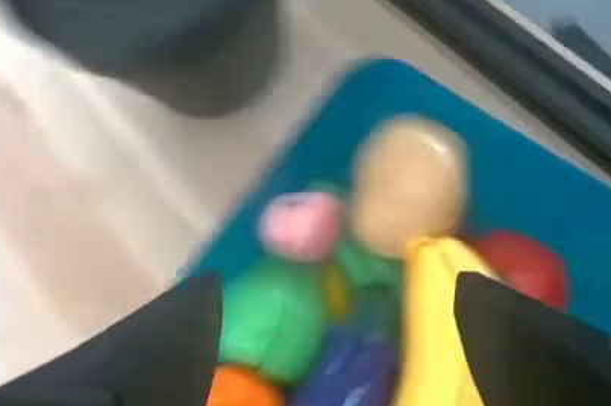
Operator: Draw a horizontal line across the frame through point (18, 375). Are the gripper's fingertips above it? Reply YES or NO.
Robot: YES.
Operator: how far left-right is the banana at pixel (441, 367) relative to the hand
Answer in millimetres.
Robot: It's 39 mm right.
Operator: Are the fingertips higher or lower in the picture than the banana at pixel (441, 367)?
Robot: In the picture, the fingertips appear higher than the banana at pixel (441, 367).
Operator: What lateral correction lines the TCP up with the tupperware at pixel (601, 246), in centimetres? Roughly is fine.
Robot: Something like 10 cm right.
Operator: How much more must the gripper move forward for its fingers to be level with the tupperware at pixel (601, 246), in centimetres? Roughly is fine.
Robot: 7 cm from the fingertips.
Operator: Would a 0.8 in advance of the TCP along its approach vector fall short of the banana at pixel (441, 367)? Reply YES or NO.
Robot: YES
